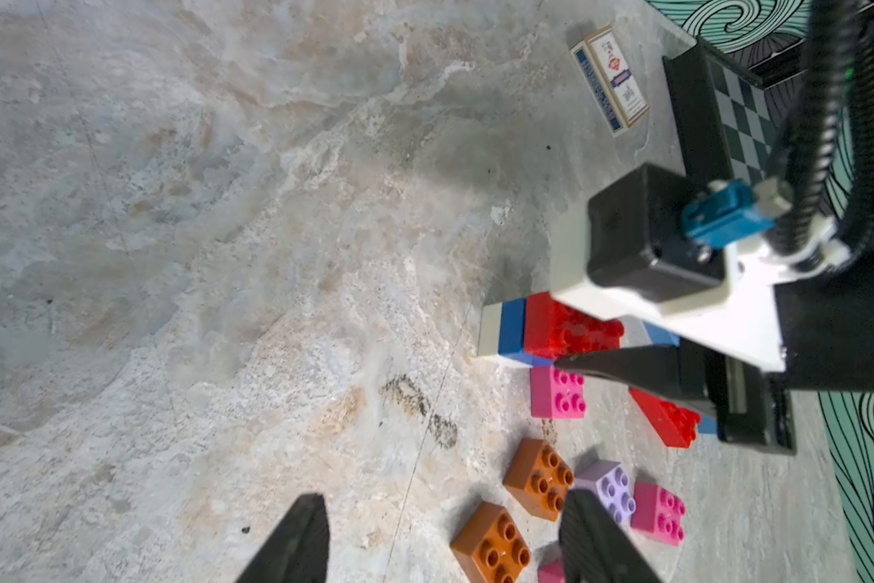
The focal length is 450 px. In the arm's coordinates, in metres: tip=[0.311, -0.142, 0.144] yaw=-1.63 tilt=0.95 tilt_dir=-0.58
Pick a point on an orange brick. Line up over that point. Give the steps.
Orange brick: at (488, 546)
Spot straight below the gripper: (270, 459)
Error right in the image ≈ 0.113 m
Error up in the image ≈ -0.045 m
Image right, in the arm's axes = (cos(yaw), sin(yaw)) = (cos(-1.63), sin(-1.63)) = (-0.059, -0.998)
Image up, in the arm's axes = (-sin(yaw), cos(yaw)) = (0.998, -0.059)
Move = error right × image right + error up × image up = 0.113 × (-0.059, -0.998) + (-0.045) × (0.998, -0.059) = (-0.052, -0.110) m
Goal = tip + move = (0.311, -0.142) + (-0.052, -0.110) = (0.259, -0.252) m
Distance to move = √((-0.052)² + (-0.110)²) = 0.122 m
Already lined up (within 0.02 m)? 0.122 ≥ 0.02, so no
